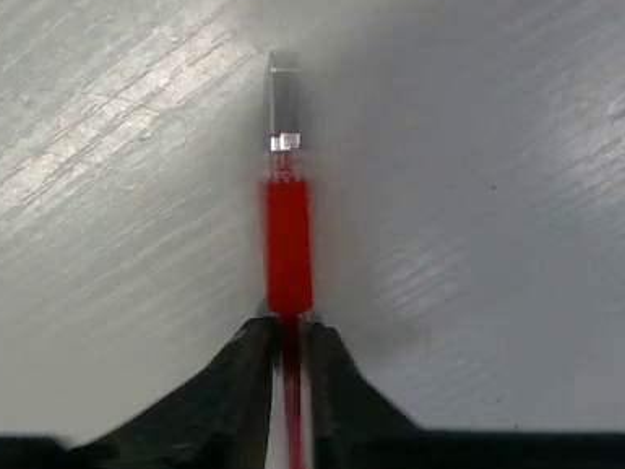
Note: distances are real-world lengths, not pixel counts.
Straight-line distance, point (413, 396) to point (325, 253): 44 millimetres.
Point (486, 182) is at a depth of 140 millimetres.
Seen from the camera, point (17, 403) lies at a depth of 155 millimetres.
The camera depth at point (107, 226) is 142 millimetres.
Point (413, 396) is at a depth of 157 millimetres.
Relative to the camera, point (325, 253) sits at a depth of 145 millimetres.
